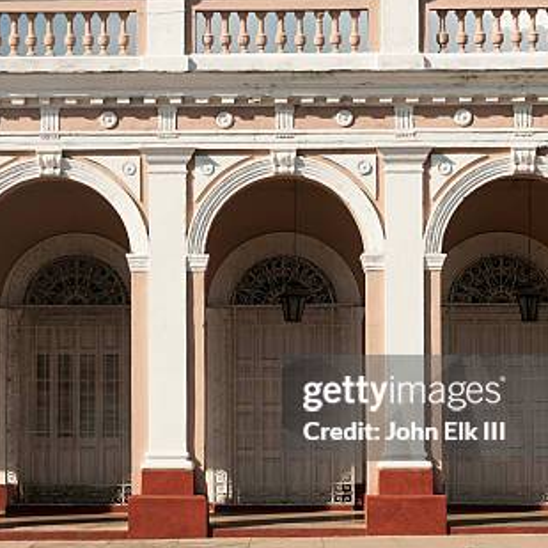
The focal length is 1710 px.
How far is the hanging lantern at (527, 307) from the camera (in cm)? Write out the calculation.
Opposite edges: (529, 287), (529, 323)
Physical size ~ 39.9 cm
Size in the image = 323 - 287 = 36 px
Depth = focal length * physical size / size in the image = 1710 * 39.9 / 36 = 1895.2 cm
